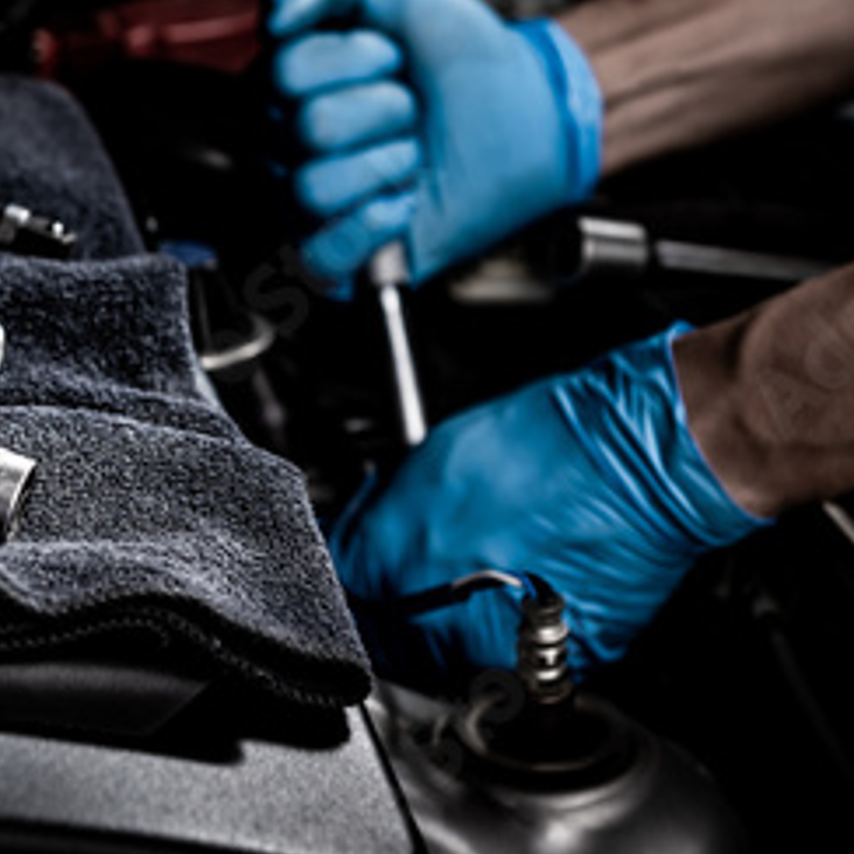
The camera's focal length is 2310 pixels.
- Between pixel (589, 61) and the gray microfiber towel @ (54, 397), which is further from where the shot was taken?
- pixel (589, 61)
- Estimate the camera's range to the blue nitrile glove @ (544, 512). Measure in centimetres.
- approximately 103.3 cm
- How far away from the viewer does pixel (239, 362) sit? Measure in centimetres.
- approximately 97.0 cm
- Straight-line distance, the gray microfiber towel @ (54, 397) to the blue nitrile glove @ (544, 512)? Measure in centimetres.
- approximately 28.7 cm
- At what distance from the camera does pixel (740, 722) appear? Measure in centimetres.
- approximately 99.1 cm
